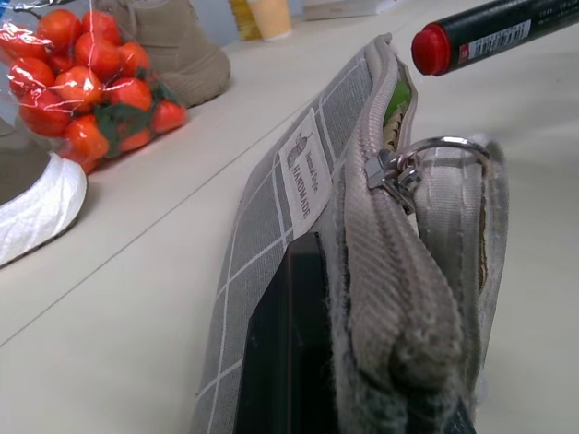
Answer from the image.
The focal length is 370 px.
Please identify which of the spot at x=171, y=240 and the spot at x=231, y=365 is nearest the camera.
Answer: The spot at x=231, y=365.
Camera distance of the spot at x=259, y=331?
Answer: 0.068 m.
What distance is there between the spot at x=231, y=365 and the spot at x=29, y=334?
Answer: 0.147 m.
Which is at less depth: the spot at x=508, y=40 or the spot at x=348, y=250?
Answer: The spot at x=348, y=250.
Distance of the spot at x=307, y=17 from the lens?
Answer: 0.662 m.
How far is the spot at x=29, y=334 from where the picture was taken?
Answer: 0.200 m.
